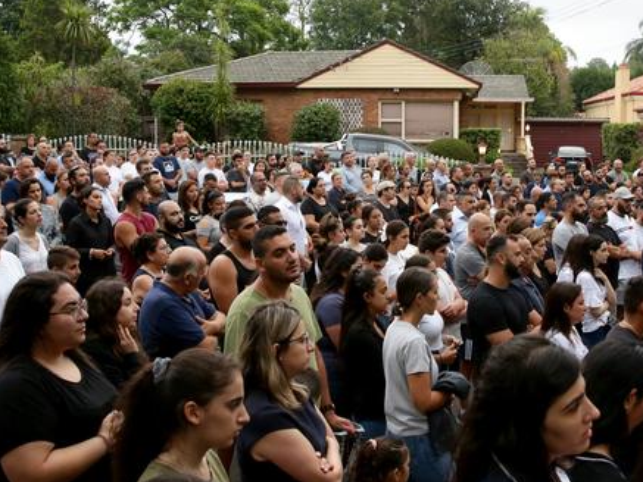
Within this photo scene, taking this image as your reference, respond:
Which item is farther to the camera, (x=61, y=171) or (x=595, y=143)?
(x=595, y=143)

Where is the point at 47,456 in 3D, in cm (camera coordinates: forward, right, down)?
(371, -105, 83)

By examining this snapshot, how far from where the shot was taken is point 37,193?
10.1 m

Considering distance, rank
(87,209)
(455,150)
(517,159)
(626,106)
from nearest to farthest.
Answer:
(87,209) < (455,150) < (517,159) < (626,106)

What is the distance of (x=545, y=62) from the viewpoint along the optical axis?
64.0 m

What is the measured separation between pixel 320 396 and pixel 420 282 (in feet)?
2.96

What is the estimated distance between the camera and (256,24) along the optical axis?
60728 mm

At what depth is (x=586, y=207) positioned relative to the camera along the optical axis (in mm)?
12000

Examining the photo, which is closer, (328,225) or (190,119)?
(328,225)

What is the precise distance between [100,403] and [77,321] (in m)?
0.37

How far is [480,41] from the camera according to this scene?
74.4m

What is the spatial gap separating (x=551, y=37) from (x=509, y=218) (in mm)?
64087

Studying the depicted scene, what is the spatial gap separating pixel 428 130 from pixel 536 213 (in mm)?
26153

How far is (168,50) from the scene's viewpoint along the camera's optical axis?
57888mm

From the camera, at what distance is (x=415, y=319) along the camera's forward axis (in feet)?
18.8

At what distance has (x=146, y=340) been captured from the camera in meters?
5.92

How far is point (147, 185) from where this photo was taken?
37.0ft

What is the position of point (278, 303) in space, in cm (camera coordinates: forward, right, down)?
(442, -20, 29)

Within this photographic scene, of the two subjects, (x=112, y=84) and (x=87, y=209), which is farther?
(x=112, y=84)

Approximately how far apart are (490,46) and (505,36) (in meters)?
7.23

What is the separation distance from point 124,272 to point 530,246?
365 centimetres

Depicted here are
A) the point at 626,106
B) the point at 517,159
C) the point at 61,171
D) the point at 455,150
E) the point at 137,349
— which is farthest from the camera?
the point at 626,106

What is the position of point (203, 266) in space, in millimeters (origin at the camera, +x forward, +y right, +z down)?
(6162, -755, 165)
